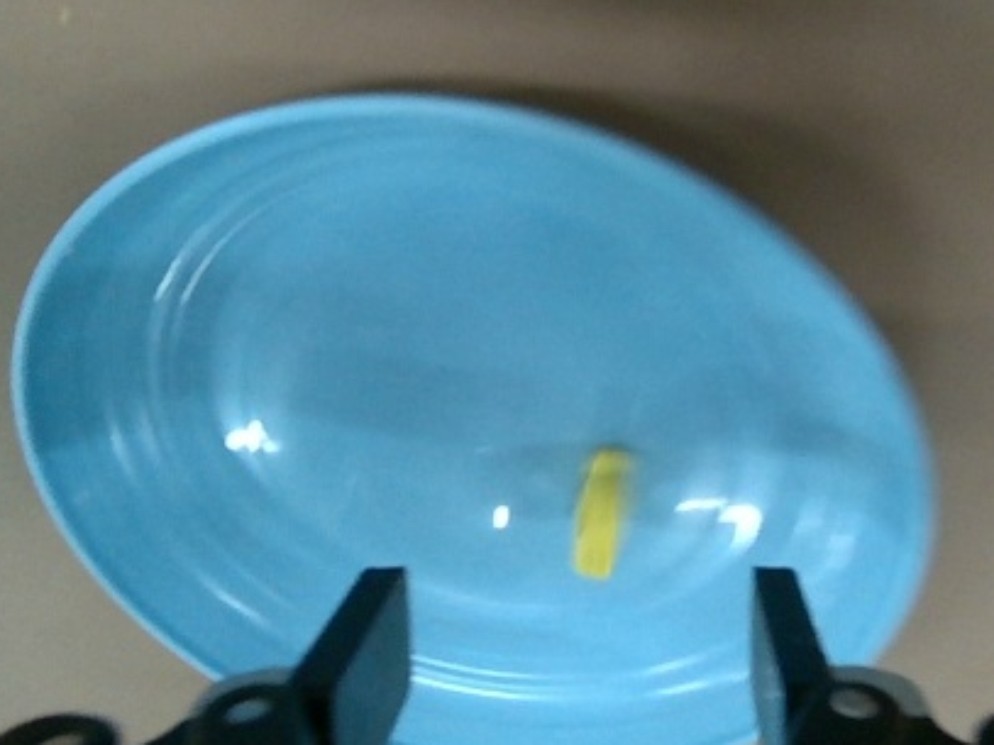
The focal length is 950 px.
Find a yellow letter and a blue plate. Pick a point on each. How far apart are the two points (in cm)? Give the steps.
Yellow letter: pixel (602, 514), depth ≈ 22.0 cm
Blue plate: pixel (389, 321), depth ≈ 20.7 cm
Offset across the image ≈ 6.5 cm
Depth offset = 22.0 - 20.7 = 1.3 cm
Total distance = √(offset across the image² + depth offset²) = √(6.5² + 1.3²) = 6.6 cm
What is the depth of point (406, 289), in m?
0.202
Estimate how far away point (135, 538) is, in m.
0.230
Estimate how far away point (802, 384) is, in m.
0.199
